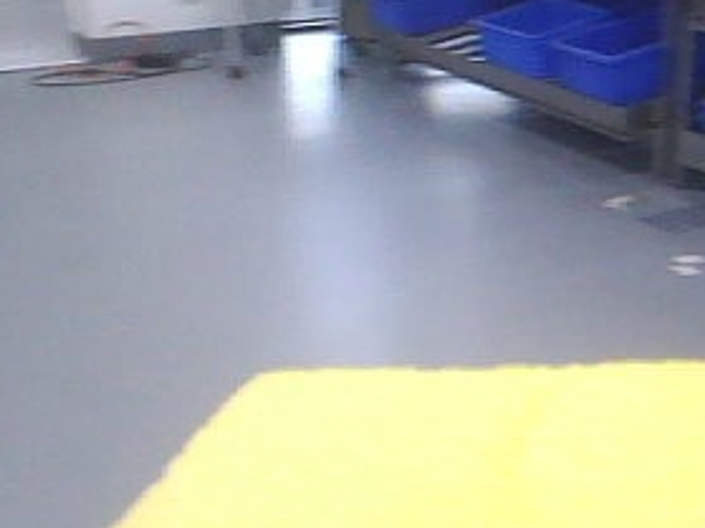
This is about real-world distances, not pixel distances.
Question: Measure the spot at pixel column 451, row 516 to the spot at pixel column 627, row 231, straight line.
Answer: My estimate is 3161 millimetres.

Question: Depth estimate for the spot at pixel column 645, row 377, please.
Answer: The camera is 101 millimetres from the spot at pixel column 645, row 377.

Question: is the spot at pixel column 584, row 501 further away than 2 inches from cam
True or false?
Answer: True

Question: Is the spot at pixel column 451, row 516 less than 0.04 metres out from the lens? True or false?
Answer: False

